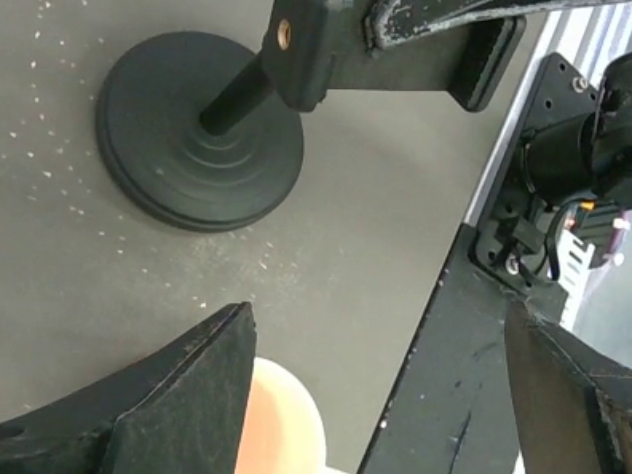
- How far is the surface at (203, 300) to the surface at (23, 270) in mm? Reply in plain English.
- The 3D distance between the surface at (203, 300) and the surface at (23, 270) comes to 89 mm.
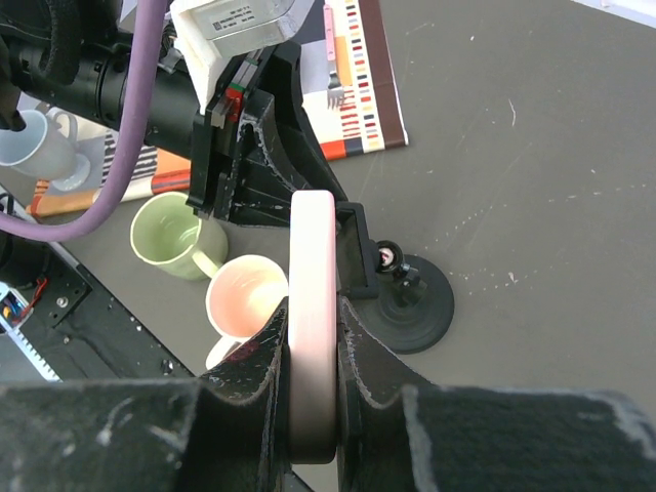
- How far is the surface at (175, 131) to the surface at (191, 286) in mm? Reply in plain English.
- The 3D distance between the surface at (175, 131) and the surface at (191, 286) comes to 327 mm.
